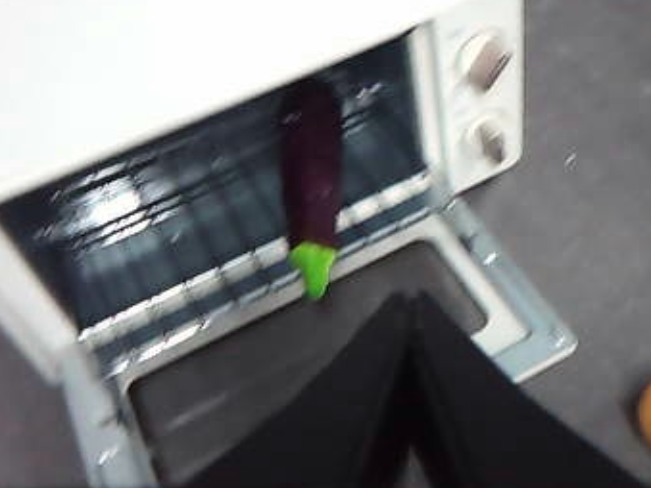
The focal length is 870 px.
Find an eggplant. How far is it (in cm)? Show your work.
Location: (312, 166)
Edges: (283, 189), (340, 189)
Span in the image = 340 − 283 = 57 px
True span ≈ 3.7 cm
Depth = focal length × true span / span in the image = 870 × 3.7 / 57 = 56.5 cm
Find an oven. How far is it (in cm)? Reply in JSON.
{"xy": [192, 20], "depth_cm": 52.7}
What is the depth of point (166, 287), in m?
0.568
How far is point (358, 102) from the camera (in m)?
0.677
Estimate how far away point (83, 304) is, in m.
0.563
